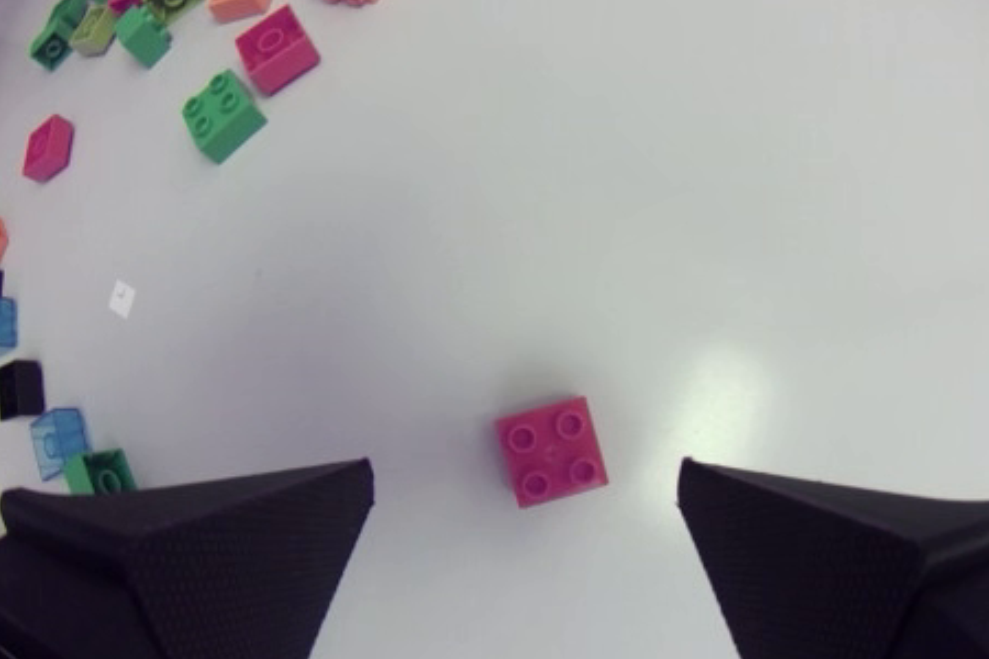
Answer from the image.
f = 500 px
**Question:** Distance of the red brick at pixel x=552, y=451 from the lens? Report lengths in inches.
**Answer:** Approx. 6.4 in

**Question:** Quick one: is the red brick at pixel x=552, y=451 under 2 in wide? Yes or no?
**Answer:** Yes

